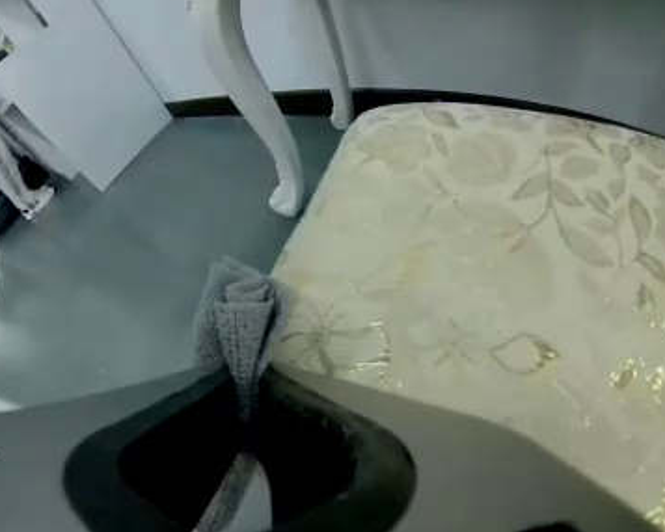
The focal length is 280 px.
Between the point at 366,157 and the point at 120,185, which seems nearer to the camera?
the point at 366,157

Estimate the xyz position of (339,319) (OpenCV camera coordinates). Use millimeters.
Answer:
(3, 22, 122)

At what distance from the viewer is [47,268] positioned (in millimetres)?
914

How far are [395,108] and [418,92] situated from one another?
69.6 cm

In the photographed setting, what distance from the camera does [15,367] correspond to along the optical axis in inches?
27.60

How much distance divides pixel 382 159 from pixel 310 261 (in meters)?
0.075

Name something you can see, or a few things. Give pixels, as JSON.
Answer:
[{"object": "cushioned seat", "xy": [559, 248]}, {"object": "grey cloth", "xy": [237, 315]}]

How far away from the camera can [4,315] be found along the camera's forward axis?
0.832m

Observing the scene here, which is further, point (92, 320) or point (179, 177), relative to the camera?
point (179, 177)

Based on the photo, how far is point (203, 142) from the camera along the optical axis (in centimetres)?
104.4

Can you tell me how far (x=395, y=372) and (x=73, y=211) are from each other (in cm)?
169.7

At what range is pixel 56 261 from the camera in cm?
91.8

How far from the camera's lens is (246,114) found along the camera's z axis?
461mm

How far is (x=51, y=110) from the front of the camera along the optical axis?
2.274 ft

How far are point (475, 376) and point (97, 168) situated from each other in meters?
1.510

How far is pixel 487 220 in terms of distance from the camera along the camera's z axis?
0.423 ft

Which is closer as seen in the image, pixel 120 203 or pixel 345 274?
pixel 345 274

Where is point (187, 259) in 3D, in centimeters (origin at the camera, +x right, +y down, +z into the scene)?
(-44.5, -1.3, 79.5)
